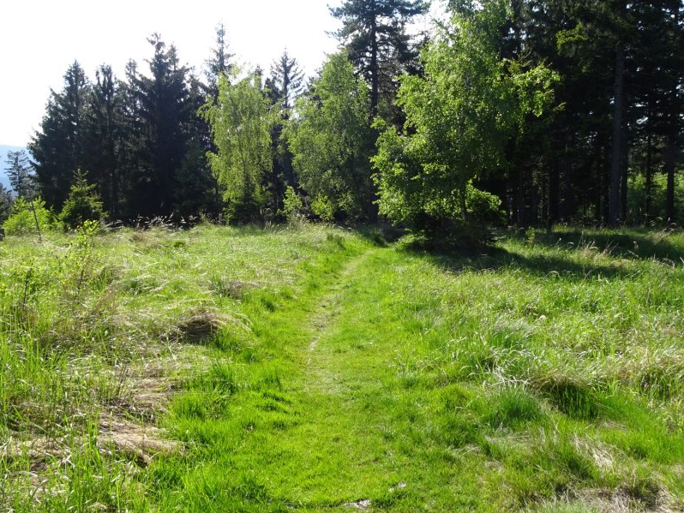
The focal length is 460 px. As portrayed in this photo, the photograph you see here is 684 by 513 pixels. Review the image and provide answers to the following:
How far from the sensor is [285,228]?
74.8ft

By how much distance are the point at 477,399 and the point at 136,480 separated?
341cm

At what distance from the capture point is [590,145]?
29415 mm

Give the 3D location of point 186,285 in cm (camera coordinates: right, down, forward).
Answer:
(-303, 56, 885)

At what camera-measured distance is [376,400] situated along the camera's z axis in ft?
17.6

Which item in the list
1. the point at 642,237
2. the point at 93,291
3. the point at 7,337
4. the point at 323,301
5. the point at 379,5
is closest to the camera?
the point at 7,337

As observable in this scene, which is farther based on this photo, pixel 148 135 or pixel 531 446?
pixel 148 135

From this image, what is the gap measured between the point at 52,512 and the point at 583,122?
27552 mm

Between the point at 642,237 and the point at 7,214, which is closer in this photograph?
the point at 642,237

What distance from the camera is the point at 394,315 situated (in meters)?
8.38

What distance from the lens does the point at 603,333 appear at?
650 centimetres

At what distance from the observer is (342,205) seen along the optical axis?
2860 cm

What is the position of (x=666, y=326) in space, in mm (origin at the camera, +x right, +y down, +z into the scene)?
(4593, 993, 6608)

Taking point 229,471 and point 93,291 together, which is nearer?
point 229,471

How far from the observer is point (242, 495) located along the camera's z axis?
3593 mm

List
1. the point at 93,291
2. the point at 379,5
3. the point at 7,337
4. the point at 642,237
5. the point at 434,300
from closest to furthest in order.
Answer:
the point at 7,337, the point at 93,291, the point at 434,300, the point at 642,237, the point at 379,5

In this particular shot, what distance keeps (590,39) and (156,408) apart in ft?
76.1

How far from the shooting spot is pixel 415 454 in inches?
169

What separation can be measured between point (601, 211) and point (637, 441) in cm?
3615

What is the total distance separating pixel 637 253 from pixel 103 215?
21.9m

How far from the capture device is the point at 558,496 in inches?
140

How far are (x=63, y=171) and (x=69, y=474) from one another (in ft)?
154

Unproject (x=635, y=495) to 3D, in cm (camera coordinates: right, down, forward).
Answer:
(221, 180, 353)
